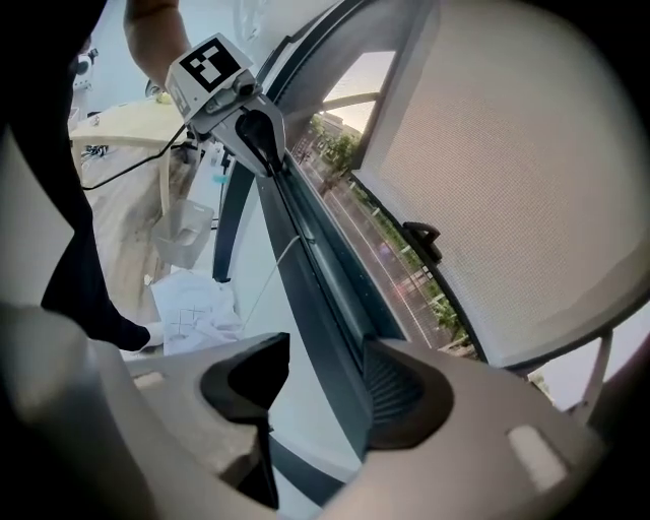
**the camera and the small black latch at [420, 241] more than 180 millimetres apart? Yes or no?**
Yes.

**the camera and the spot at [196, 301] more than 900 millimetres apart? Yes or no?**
No.

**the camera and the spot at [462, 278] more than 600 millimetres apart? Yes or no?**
No.

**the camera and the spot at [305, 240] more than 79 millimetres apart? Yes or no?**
Yes.

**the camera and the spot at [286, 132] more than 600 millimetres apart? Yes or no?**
No.

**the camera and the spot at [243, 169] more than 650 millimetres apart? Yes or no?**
No.

